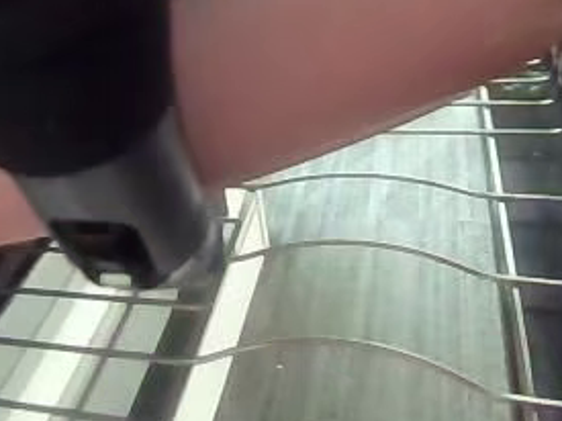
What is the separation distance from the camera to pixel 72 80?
0.060m

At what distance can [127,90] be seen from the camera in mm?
65

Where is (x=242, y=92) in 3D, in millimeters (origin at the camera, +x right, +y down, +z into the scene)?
(-6, -18, 95)

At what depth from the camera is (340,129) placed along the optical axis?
10.5 cm

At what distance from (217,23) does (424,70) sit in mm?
34

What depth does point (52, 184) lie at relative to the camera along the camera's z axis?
71 mm

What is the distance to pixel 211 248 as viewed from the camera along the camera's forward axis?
0.103 m

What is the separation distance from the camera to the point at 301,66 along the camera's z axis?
0.096 meters

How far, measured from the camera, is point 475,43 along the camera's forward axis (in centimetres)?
9.8

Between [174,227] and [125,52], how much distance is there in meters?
0.032

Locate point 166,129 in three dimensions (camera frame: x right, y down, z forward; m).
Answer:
(-0.014, -0.010, 0.076)

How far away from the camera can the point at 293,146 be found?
4.14 inches

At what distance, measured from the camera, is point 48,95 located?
6.0 centimetres

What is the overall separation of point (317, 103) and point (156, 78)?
0.123 feet

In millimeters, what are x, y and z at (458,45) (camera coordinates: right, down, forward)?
(28, -26, 98)
